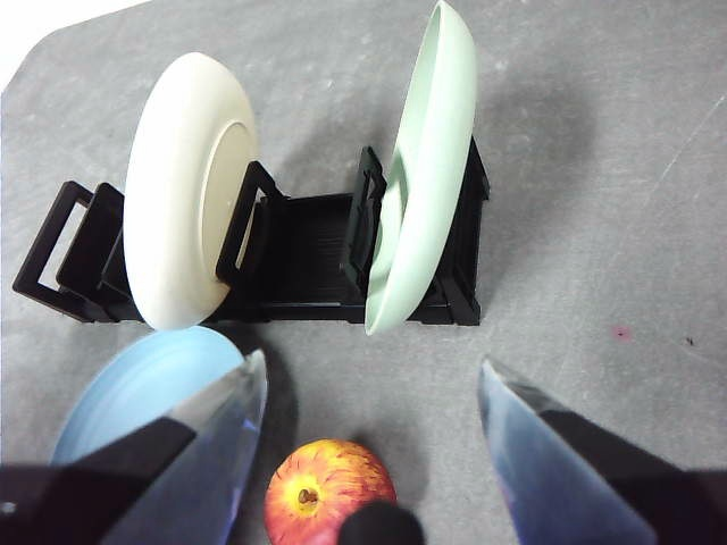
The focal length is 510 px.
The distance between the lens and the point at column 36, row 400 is 490 mm.
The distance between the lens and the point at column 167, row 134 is 288 mm.
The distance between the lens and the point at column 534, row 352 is 334 mm.
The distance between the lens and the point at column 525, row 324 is 345 mm.
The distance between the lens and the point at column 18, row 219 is 655 mm.
